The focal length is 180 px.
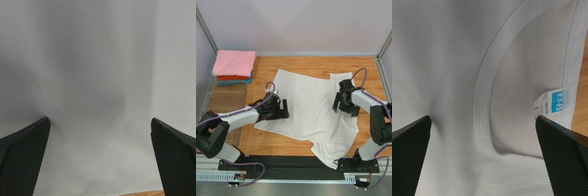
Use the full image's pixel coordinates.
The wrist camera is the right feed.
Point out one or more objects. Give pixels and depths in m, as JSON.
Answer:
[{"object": "collar", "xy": [484, 98], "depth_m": 0.148}]

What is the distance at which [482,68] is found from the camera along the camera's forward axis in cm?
13.3

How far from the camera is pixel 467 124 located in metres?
0.162

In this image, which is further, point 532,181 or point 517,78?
point 532,181

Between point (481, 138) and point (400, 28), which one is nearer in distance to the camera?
point (400, 28)

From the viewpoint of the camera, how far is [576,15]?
4.62 inches

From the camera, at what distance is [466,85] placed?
0.140m

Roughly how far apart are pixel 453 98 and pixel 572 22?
0.104 meters

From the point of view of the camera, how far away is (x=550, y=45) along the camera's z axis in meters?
0.127

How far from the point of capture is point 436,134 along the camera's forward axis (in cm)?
16.6

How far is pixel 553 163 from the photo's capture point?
11.4cm

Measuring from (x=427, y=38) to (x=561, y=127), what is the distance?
0.107 metres

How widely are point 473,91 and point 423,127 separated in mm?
48

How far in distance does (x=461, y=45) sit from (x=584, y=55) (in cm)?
9.2

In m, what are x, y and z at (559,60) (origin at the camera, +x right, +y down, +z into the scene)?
(0.053, -0.029, 0.134)

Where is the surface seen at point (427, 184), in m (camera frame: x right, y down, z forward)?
(-0.076, 0.104, 0.208)

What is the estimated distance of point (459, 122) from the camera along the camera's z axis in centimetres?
16.0
